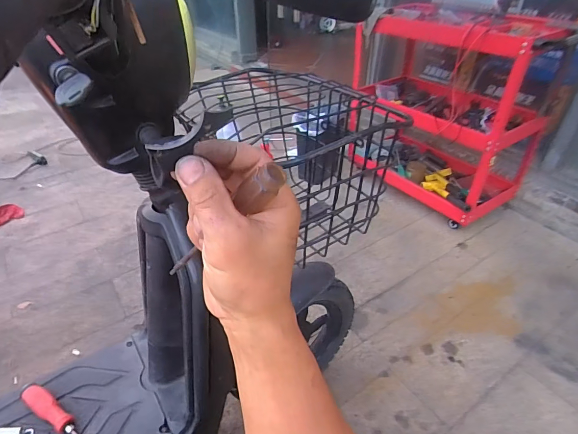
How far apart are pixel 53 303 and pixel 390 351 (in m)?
1.041

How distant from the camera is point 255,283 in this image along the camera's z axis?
0.702ft

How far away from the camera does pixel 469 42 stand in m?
1.037

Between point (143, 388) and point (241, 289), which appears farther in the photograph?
point (143, 388)

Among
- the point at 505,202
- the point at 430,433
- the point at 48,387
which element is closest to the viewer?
the point at 48,387

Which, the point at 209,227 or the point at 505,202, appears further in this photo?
the point at 505,202

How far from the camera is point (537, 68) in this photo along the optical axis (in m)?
1.331

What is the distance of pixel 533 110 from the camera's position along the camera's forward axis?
124.5 cm

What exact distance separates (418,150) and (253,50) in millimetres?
1654

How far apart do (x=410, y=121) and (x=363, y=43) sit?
101.0cm

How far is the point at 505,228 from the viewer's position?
4.373 feet

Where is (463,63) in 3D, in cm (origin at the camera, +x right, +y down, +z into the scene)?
(70.6, -62.0, 149.8)

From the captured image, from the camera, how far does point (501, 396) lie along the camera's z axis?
93.7cm

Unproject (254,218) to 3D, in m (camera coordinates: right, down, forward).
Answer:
(-0.021, 0.001, 0.224)

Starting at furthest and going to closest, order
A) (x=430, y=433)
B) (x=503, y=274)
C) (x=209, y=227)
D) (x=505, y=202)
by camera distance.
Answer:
(x=505, y=202) → (x=503, y=274) → (x=430, y=433) → (x=209, y=227)

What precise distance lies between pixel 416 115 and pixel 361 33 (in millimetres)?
360

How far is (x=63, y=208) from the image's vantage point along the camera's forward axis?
5.139 feet

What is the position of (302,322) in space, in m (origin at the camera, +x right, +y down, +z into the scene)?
(0.031, 0.250, 0.865)

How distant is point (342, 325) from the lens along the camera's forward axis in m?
0.909

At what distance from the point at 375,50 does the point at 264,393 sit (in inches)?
64.52

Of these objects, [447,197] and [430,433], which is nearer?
[430,433]

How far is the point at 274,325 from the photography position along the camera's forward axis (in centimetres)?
22.6

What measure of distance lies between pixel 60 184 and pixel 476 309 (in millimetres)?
1772
